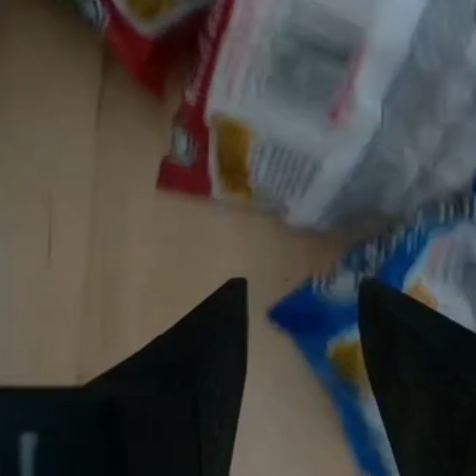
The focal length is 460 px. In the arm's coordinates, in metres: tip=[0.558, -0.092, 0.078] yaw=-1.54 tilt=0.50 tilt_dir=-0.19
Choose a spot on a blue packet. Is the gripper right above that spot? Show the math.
Blue packet: at (340, 316)
Going straight down, the gripper lands at: (303, 303)
Gap right in the image ≈ 0.010 m
Gap up in the image ≈ -0.003 m
Image right, in the arm's axes = (cos(yaw), sin(yaw)) = (cos(-1.54), sin(-1.54)) = (0.031, -1.000)
Image up, in the arm's axes = (-sin(yaw), cos(yaw)) = (1.000, 0.031)
Move = gap right · image right + gap up · image up = 0.010 · (0.031, -1.000) + (-0.003) · (1.000, 0.031) = (-0.003, -0.010) m
Target = tip + move = (0.558, -0.092) + (-0.003, -0.010) = (0.555, -0.102) m
Distance to move = √((-0.003)² + (-0.010)²) = 0.010 m
Lined up (within 0.02 m)? 0.010 < 0.02, so yes
